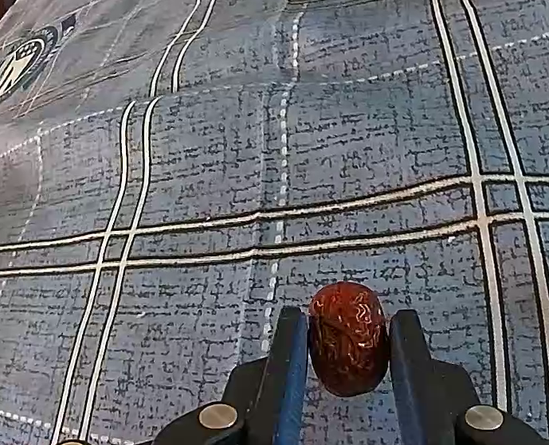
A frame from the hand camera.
Distance from camera to pixel x=385, y=198: does it exceed 7 cm? Answer: yes
For this image, is pixel x=37, y=122 less than 20 cm away from the camera? Answer: no
If you stretched a string from pixel x=480, y=58 straight to pixel x=385, y=198, how long would it be? Answer: 7.7 cm
What distance separates pixel x=123, y=394 from the camera? Answer: 16.3 cm
Pixel x=306, y=52 is how far from pixel x=123, y=394? Answer: 17.1 cm
please estimate depth for pixel x=480, y=58 Answer: 18.0 cm
Depth reading at pixel x=96, y=233? Answer: 21.6 cm
Range to pixel x=205, y=5? Answer: 30.7 cm
